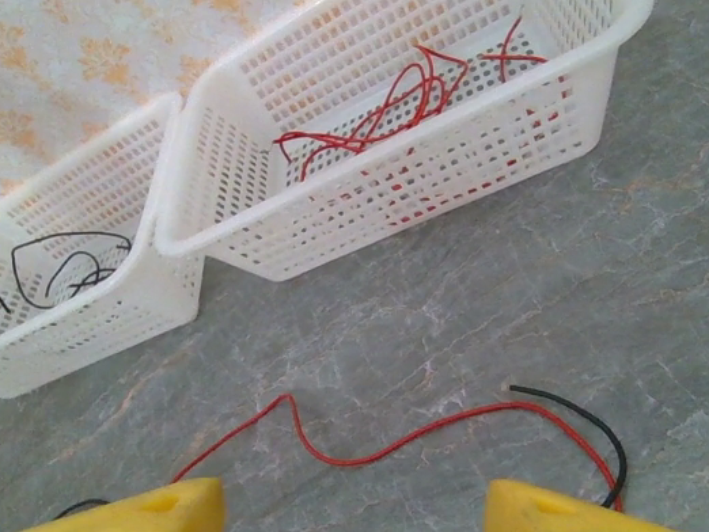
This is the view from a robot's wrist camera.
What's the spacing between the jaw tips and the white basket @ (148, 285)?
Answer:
That's about 374 millimeters.
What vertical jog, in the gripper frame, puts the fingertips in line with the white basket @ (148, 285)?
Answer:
The gripper should go 99 millimeters down.
